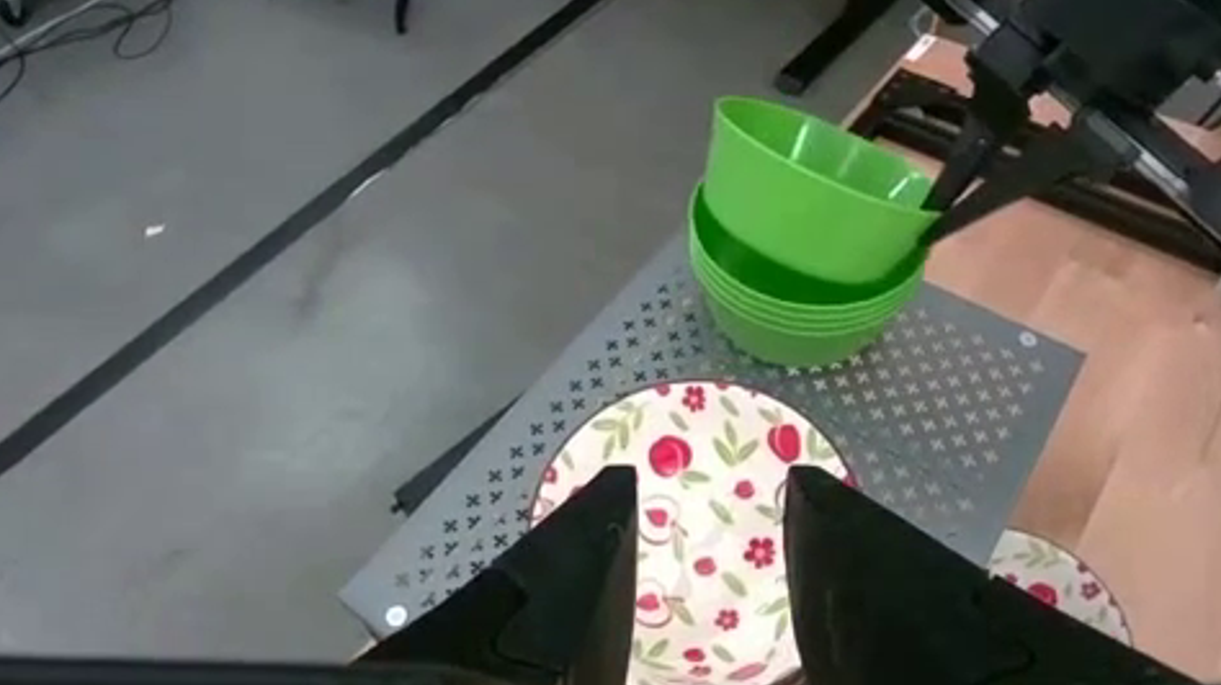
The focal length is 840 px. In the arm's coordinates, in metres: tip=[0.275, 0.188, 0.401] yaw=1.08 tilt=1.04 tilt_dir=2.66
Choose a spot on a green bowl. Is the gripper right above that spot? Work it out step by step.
Green bowl: at (812, 194)
Going straight down, the gripper lands: below the picture
Error right in the picture ≈ 0.070 m
Error up in the picture ≈ 0.236 m
Picture right, in the arm's axes = (cos(yaw), sin(yaw)) = (cos(1.08), sin(1.08)) = (0.471, 0.882)
Picture up, in the arm's axes = (-sin(yaw), cos(yaw)) = (-0.882, 0.471)
Move = error right * picture right + error up * picture up = 0.070 * (0.471, 0.882) + 0.236 * (-0.882, 0.471) = (-0.175, 0.173) m
New position = tip + move = (0.275, 0.188) + (-0.175, 0.173) = (0.100, 0.361) m
Distance to move = sqrt((-0.175)^2 + 0.173^2) = 0.246 m
Lined up (within 0.02 m)? 0.246 >= 0.02, so no
